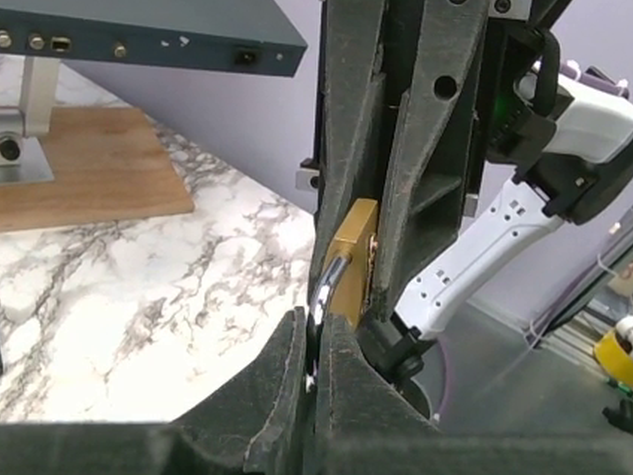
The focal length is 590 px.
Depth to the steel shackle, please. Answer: About 6.2 inches.
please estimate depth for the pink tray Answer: I don't see a pink tray.
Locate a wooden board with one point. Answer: x=20, y=208
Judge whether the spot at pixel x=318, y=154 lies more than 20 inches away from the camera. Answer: No.
